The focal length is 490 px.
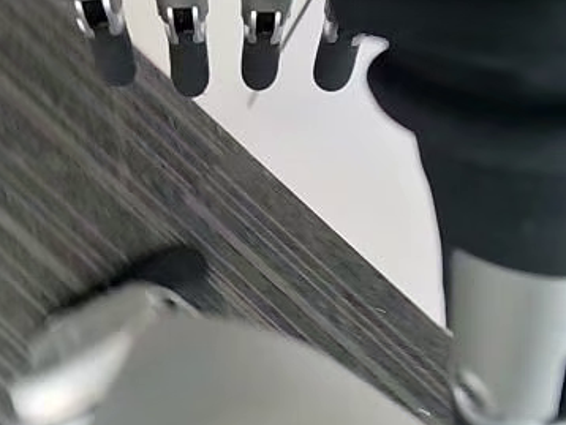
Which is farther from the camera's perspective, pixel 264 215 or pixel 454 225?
pixel 264 215

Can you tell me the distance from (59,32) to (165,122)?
170mm

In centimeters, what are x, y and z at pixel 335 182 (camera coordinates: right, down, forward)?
(5.6, -3.3, 53.4)

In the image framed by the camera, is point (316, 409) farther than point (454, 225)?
Yes

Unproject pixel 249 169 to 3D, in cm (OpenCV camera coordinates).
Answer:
(-4.4, -5.5, 62.1)

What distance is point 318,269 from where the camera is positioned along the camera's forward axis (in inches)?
24.52

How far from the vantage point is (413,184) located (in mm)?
438

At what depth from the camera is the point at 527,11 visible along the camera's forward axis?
4.9 cm

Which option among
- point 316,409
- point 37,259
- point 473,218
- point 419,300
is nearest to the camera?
point 473,218

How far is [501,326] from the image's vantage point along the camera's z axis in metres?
0.072

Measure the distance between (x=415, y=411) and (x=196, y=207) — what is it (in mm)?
360

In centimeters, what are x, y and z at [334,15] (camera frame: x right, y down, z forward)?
(0.7, -2.8, 7.0)

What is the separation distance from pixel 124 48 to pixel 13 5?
0.536 m

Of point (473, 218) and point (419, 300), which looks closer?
point (473, 218)

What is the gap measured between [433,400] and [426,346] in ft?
0.206

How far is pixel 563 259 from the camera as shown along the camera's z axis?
0.208 feet

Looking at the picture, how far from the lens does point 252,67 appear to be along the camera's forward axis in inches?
6.41

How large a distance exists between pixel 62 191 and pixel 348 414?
1.560ft

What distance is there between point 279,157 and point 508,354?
51.7cm

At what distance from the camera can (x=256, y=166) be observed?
624 mm

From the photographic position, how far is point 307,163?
545 millimetres

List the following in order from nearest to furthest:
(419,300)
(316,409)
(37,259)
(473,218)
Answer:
(473,218)
(316,409)
(37,259)
(419,300)

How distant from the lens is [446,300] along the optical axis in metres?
0.080
